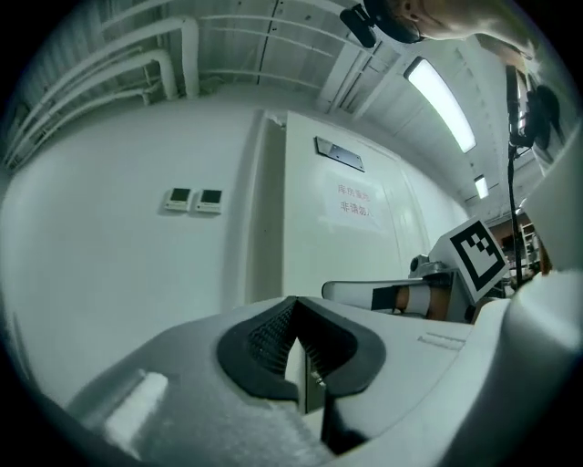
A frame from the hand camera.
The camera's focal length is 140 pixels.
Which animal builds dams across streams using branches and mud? The beaver builds dams from branches and mud.
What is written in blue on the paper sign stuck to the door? The writing on the sign is red or pink, not blue.
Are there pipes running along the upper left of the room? Yes, there are.
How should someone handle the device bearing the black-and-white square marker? Gently, without covering or scratching the marker.
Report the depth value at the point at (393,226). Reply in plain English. Estimated at 58.6 centimetres.
